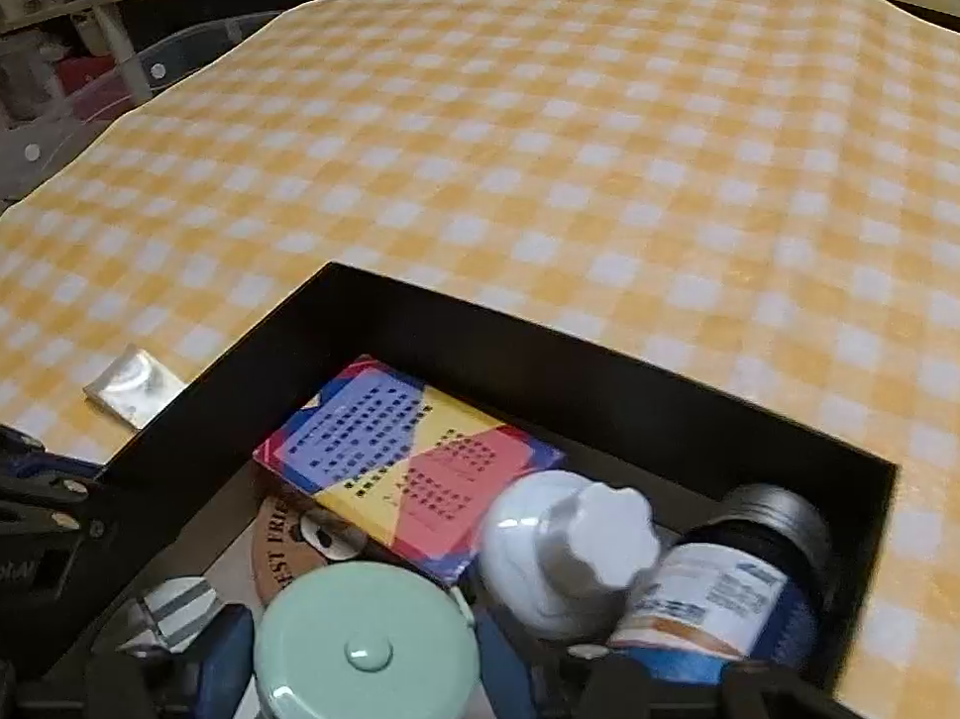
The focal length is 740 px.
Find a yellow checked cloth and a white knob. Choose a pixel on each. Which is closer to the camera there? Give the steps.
Yellow checked cloth: at (859, 217), depth ≈ 29.1 cm
White knob: at (594, 535), depth ≈ 18.5 cm
Compare the depths: 18.5 < 29.1
Closer to the camera: white knob
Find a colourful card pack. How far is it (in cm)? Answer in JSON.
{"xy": [407, 462], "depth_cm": 23.9}
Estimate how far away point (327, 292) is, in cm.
25.6
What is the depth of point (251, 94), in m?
0.501
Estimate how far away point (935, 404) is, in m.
0.227
